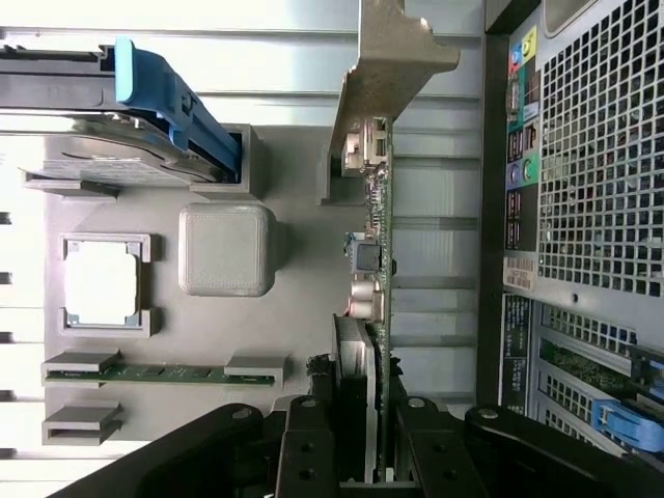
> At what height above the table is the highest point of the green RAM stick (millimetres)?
It reaches 23 millimetres.
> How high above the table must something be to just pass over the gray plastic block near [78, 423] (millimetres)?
It reaches 22 millimetres.
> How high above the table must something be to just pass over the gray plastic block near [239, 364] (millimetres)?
It reaches 25 millimetres.
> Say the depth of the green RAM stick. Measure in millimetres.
Maybe 248 millimetres.
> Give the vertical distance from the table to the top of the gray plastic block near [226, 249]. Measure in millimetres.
It reaches 143 millimetres.
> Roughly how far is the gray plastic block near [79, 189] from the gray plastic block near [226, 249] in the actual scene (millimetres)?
The distance is about 152 millimetres.
